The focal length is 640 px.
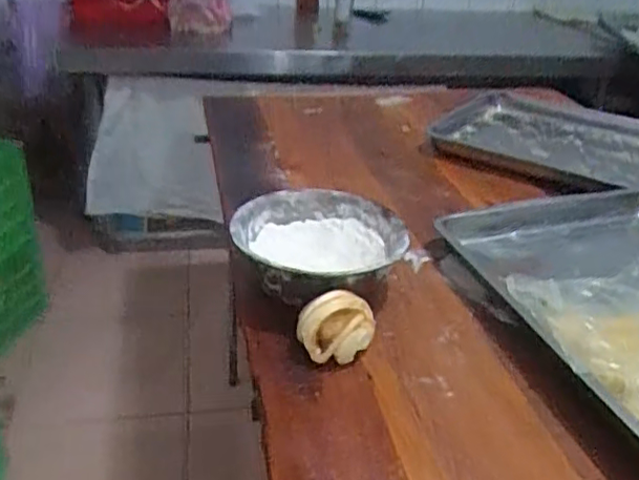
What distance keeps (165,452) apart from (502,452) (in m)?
1.020

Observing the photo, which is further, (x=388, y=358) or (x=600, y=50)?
(x=600, y=50)

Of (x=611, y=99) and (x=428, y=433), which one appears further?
(x=611, y=99)

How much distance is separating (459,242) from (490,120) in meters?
0.620

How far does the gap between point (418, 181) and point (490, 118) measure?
35.5cm

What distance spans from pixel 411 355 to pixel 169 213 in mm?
1624

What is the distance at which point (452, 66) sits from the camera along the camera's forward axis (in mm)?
1934

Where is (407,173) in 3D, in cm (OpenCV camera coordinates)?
(17.9, -13.5, 130.5)

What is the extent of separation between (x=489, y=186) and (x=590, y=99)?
1023 millimetres

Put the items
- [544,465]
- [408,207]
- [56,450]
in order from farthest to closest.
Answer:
[56,450]
[408,207]
[544,465]

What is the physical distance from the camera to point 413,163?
1291mm

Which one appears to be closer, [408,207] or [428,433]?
[428,433]

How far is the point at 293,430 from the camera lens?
63.5 cm

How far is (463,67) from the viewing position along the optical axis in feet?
6.337

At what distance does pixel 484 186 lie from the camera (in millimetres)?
1241

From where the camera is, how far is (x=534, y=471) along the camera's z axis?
602 millimetres

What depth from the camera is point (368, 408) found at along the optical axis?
665mm

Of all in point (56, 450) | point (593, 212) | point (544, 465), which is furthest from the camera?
point (56, 450)

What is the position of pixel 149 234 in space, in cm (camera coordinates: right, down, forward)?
(-63.1, -1.9, 237.6)

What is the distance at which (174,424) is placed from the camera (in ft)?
4.927

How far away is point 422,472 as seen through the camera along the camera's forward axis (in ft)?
1.941

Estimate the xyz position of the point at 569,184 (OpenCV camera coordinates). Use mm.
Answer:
(444, -99, 1140)

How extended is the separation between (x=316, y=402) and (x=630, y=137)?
1.075 m
